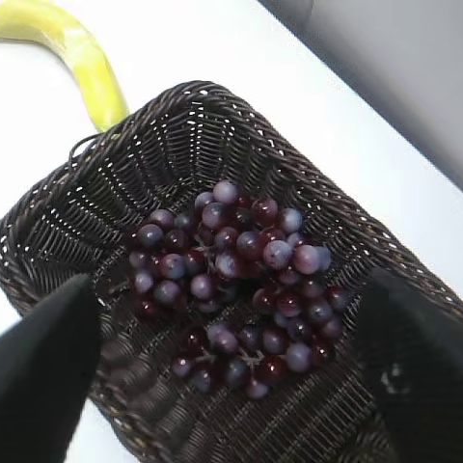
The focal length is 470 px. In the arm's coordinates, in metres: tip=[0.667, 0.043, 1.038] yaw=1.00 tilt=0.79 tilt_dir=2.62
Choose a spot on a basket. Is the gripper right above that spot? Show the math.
Basket: at (194, 137)
Going straight down, the gripper lands at: (243, 363)
Offset right in the image ≈ -0.032 m
Offset up in the image ≈ 0.160 m
Image right, in the arm's axes = (cos(yaw), sin(yaw)) = (cos(1.00), sin(1.00)) = (0.540, 0.841)
Image up, in the arm's axes = (-sin(yaw), cos(yaw)) = (-0.841, 0.540)
Move = offset right × image right + offset up × image up = -0.032 × (0.540, 0.841) + 0.160 × (-0.841, 0.540) = (-0.152, 0.059) m
Goal = tip + move = (0.667, 0.043) + (-0.152, 0.059) = (0.515, 0.102) m
Distance to move = √((-0.152)² + 0.059²) = 0.163 m
Lined up (within 0.02 m)? 0.163 ≥ 0.02, so no
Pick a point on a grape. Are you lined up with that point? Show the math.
Grape: at (278, 251)
Going straight down, the gripper lands at: (243, 363)
Offset right in the image ≈ 0.024 m
Offset up in the image ≈ 0.064 m
Image right, in the arm's axes = (cos(yaw), sin(yaw)) = (cos(1.00), sin(1.00)) = (0.540, 0.841)
Image up, in the arm's axes = (-sin(yaw), cos(yaw)) = (-0.841, 0.540)
Move = offset right × image right + offset up × image up = 0.024 × (0.540, 0.841) + 0.064 × (-0.841, 0.540) = (-0.041, 0.055) m
Goal = tip + move = (0.667, 0.043) + (-0.041, 0.055) = (0.626, 0.098) m
Distance to move = √((-0.041)² + 0.055²) = 0.069 m
Lined up (within 0.02 m)? 0.069 ≥ 0.02, so no
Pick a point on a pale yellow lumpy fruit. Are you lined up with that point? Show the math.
Pale yellow lumpy fruit: at (38, 21)
Going straight down, the gripper lands at: (243, 363)
Offset right in the image ≈ -0.173 m
Offset up in the image ≈ 0.290 m
Image right, in the arm's axes = (cos(yaw), sin(yaw)) = (cos(1.00), sin(1.00)) = (0.540, 0.841)
Image up, in the arm's axes = (-sin(yaw), cos(yaw)) = (-0.841, 0.540)
Move = offset right × image right + offset up × image up = -0.173 × (0.540, 0.841) + 0.290 × (-0.841, 0.540) = (-0.337, 0.011) m
Goal = tip + move = (0.667, 0.043) + (-0.337, 0.011) = (0.330, 0.054) m
Distance to move = √((-0.337)² + 0.011²) = 0.337 m
Lined up (within 0.02 m)? 0.337 ≥ 0.02, so no
